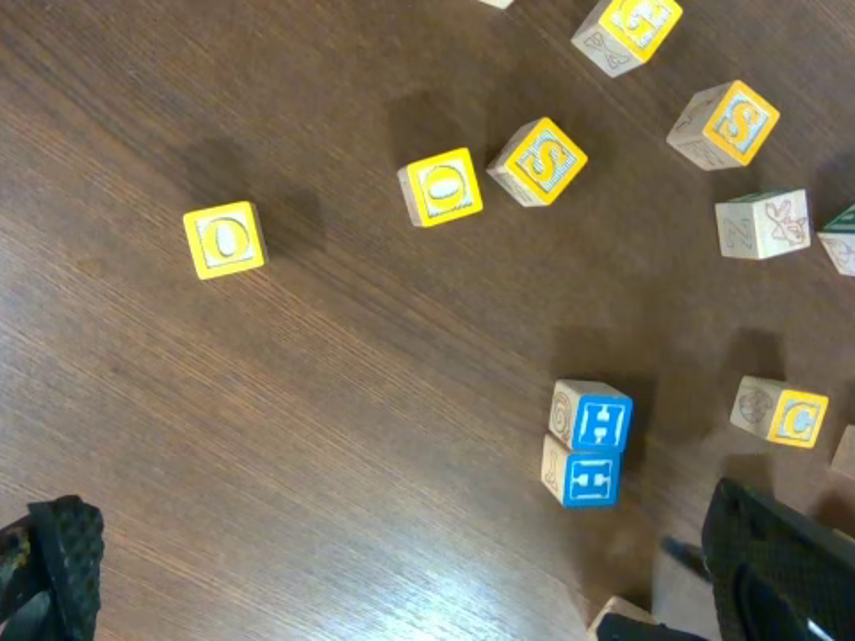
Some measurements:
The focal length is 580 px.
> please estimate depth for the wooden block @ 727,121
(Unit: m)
I'd estimate 0.280 metres.
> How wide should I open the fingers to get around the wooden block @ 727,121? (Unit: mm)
The wooden block @ 727,121: about 42 millimetres.
